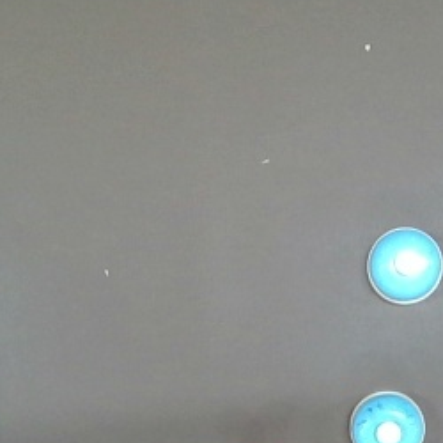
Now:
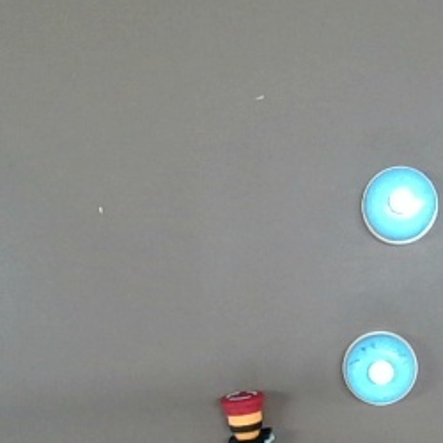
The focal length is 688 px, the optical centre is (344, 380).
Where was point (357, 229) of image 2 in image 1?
[362, 289]
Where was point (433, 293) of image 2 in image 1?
[439, 352]
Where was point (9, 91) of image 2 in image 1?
[18, 157]
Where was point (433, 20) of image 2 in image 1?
[435, 85]
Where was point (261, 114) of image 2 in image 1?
[266, 177]
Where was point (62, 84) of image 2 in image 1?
[70, 150]
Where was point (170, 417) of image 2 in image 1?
out of view
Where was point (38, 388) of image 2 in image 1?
out of view
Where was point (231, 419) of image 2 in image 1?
out of view
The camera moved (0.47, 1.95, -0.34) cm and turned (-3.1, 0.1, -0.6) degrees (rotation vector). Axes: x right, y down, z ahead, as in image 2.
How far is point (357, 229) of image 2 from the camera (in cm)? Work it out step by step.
In image 1: (362, 289)
Lens distortion: small
Corrected for the turn = (362, 289) rotated by (3.1, -0.1, 0.6) degrees = (362, 251)
Parallax in y = 251 - 229 = 22 px
Pixels from centre = 251 - 380 = -129 px
Depth = (focal length × move down - pixels from centre × move ahead) / parallax = (688 × 1.95 - (-129) × (-0.34)) / 22 = (1341.6 - 43.86) / 22 = 1297.74 / 22 = 59.0 cm
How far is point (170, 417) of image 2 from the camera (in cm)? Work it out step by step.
In image 1: out of view, so can't triangulate
Depth by eye ≈ 61.2 cm
